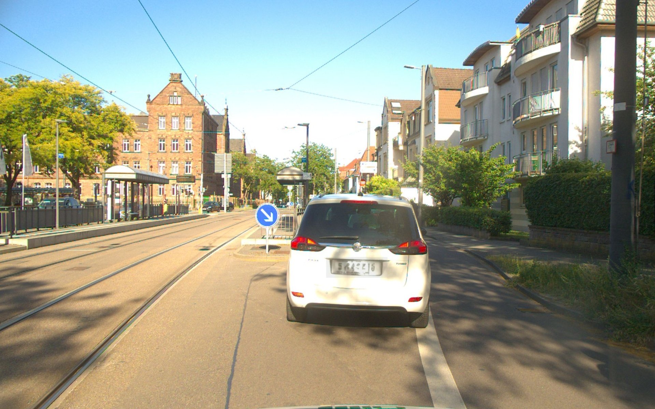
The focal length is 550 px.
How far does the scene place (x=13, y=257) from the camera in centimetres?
1503

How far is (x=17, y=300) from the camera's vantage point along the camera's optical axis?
854 cm

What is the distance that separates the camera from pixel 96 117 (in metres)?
56.2

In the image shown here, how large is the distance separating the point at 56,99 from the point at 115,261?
1731 inches

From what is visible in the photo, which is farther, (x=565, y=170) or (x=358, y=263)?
(x=565, y=170)

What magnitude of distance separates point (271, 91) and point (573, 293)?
48.8 feet

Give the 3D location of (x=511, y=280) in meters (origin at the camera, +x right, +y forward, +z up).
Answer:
(3.76, 11.60, -1.59)

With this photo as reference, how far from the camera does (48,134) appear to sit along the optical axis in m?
50.9

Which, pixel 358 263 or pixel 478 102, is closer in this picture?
pixel 358 263

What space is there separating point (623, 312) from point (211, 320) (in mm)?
5171

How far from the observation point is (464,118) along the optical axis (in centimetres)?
4050

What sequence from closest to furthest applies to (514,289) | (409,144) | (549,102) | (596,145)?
(514,289) → (596,145) → (549,102) → (409,144)

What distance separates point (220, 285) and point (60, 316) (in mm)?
3152

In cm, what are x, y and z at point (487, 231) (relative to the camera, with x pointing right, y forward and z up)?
(660, 2354, -124)

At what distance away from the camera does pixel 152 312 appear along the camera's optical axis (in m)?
7.67

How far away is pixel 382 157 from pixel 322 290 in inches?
2596

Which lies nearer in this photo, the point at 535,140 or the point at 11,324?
the point at 11,324

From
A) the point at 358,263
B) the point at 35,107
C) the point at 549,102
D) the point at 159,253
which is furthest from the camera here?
the point at 35,107

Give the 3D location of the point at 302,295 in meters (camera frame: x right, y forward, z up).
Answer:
(-0.36, 6.43, -1.05)

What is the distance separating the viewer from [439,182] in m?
34.7

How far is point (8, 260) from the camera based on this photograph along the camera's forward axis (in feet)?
47.7

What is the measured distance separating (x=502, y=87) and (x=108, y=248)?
2562 centimetres

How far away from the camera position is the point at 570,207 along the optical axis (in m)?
16.4
